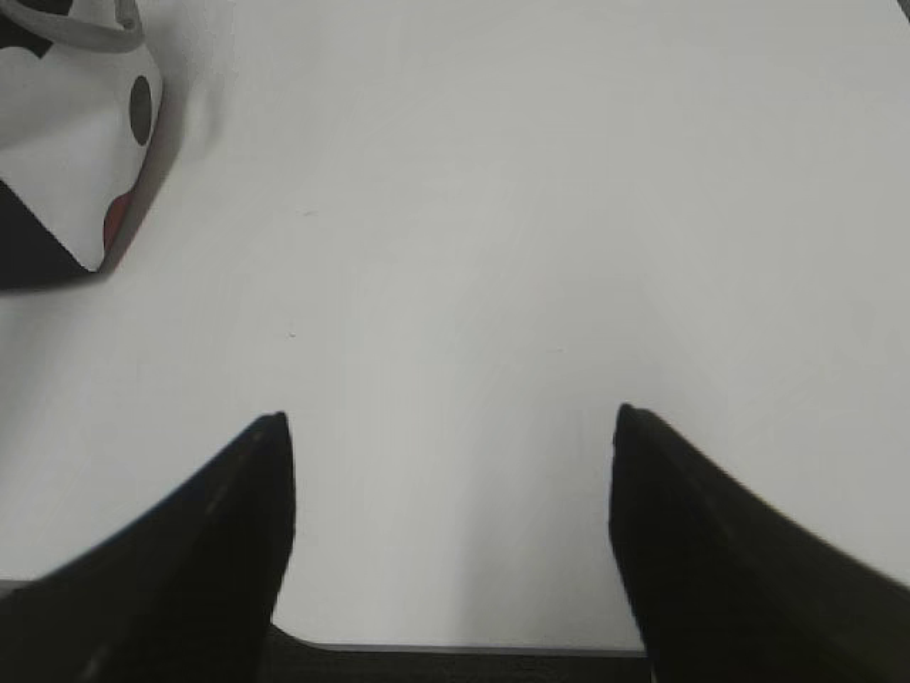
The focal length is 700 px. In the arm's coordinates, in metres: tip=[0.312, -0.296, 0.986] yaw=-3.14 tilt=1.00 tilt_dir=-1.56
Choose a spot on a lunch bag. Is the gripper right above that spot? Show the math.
Lunch bag: pixel (71, 143)
Spot straight below the gripper: (448, 649)
Error right in the picture ≈ -0.227 m
Error up in the picture ≈ 0.280 m
Picture right, in the arm's axes = (cos(yaw), sin(yaw)) = (cos(-3.14), sin(-3.14)) = (-1.000, -0.002)
Picture up, in the arm's axes = (-sin(yaw), cos(yaw)) = (0.002, -1.000)
Move = error right * picture right + error up * picture up = -0.227 * (-1.000, -0.002) + 0.280 * (0.002, -1.000) = (0.228, -0.280) m
Target = tip + move = (0.312, -0.296) + (0.228, -0.280) = (0.540, -0.576) m
Distance to move = sqrt(0.228^2 + (-0.280)^2) = 0.361 m
Lined up (within 0.02 m)? 0.361 >= 0.02, so no
